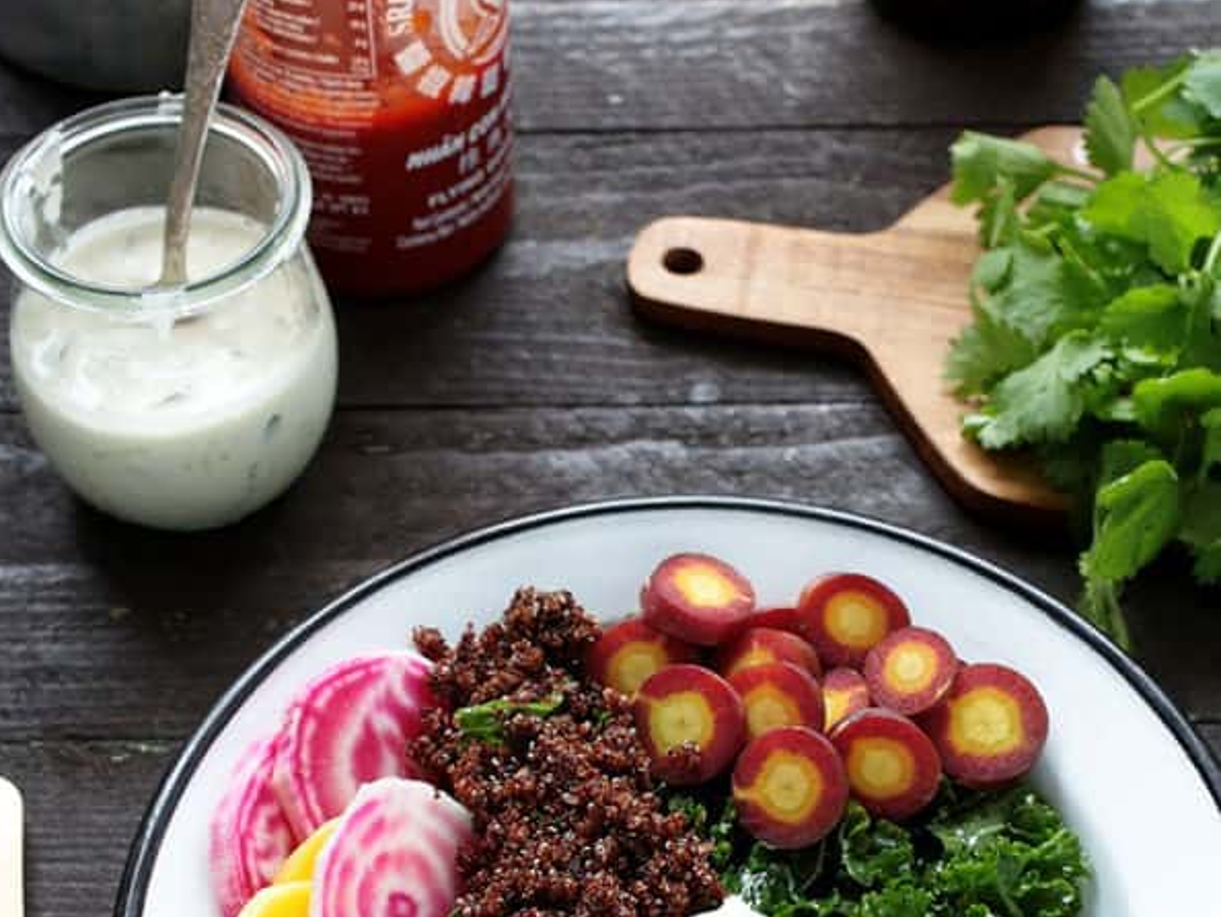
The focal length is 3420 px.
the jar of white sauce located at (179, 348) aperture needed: 8 centimetres.
